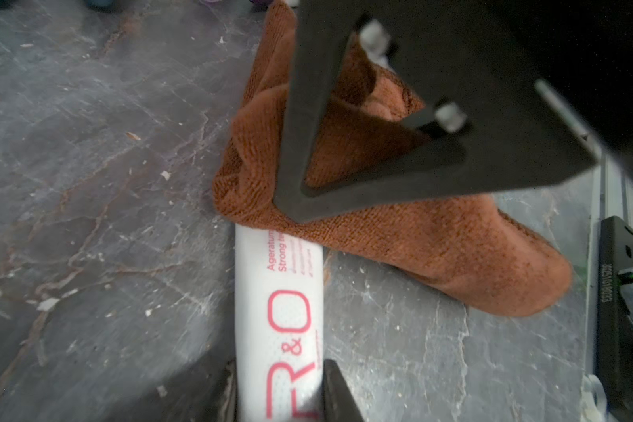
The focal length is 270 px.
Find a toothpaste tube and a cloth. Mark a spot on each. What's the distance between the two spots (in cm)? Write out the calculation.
Toothpaste tube: pixel (277, 313), depth ~ 9.0 cm
Cloth: pixel (409, 247), depth ~ 10.5 cm
Gap in the image plane ~ 5.6 cm
Depth gap = 10.5 - 9.0 = 1.5 cm
Straight-line distance = sqrt(gap in the image plane**2 + depth gap**2) = sqrt(5.6**2 + 1.5**2) = 5.8 cm
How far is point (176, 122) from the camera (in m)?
0.14
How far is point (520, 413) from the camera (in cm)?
13.4
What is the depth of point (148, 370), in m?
0.09
